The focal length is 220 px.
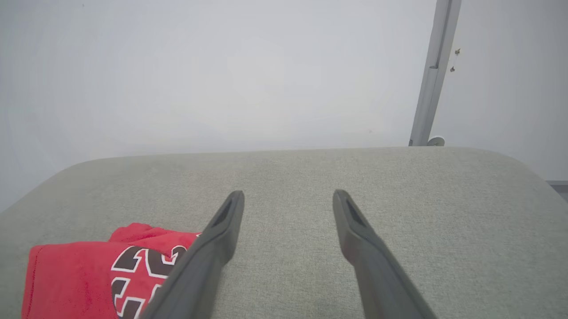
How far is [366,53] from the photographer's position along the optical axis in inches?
19.73

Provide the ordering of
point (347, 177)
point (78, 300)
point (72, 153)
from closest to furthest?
point (78, 300), point (347, 177), point (72, 153)

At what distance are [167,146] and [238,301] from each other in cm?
64.5

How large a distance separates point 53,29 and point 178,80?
367mm

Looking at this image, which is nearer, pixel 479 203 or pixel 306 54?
pixel 479 203

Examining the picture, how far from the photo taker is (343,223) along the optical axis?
0.09 m

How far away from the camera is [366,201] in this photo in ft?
1.02

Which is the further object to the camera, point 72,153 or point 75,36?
point 72,153

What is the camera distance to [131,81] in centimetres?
61.4

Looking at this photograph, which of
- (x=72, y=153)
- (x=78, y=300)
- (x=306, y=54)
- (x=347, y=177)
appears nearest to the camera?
(x=78, y=300)

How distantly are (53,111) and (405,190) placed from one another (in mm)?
1064

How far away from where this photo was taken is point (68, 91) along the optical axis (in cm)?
66.0

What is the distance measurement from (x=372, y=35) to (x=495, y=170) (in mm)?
356

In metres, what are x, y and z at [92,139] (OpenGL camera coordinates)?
(-0.687, 0.074, -0.759)

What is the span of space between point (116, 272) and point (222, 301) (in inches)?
4.36

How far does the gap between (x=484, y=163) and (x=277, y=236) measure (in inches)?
14.50

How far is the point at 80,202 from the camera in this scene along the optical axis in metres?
0.45

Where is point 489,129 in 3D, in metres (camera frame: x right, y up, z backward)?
(0.606, 0.093, -0.624)

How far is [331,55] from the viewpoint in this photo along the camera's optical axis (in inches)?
20.18

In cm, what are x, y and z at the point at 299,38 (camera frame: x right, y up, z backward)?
(3.6, 28.3, -50.1)

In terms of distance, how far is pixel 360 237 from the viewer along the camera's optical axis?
79 mm

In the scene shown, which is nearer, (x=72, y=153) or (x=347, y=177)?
(x=347, y=177)

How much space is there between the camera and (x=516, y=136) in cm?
62.3
